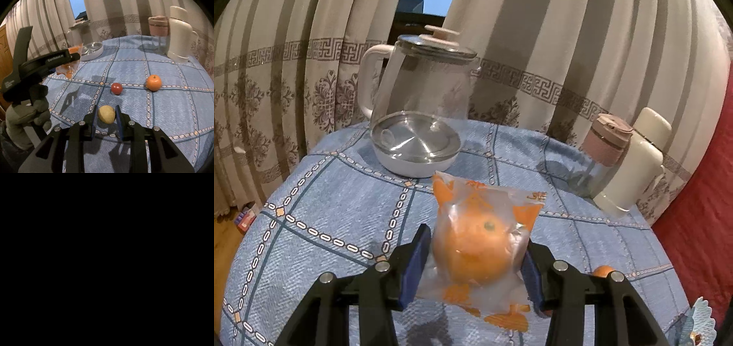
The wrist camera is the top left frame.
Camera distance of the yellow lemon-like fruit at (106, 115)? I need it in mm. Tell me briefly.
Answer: The depth of the yellow lemon-like fruit at (106, 115) is 105 millimetres.
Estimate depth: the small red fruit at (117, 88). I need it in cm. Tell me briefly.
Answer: The z-distance from the camera to the small red fruit at (117, 88) is 18.9 centimetres.
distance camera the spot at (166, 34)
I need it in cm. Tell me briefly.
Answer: In camera coordinates, the spot at (166, 34) has a depth of 21.0 centimetres.
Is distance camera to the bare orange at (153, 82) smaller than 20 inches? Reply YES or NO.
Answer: YES
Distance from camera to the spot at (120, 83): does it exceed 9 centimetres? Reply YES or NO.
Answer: YES
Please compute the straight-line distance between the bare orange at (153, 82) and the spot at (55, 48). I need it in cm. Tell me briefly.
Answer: distance from the bare orange at (153, 82) to the spot at (55, 48) is roughly 74.6 centimetres
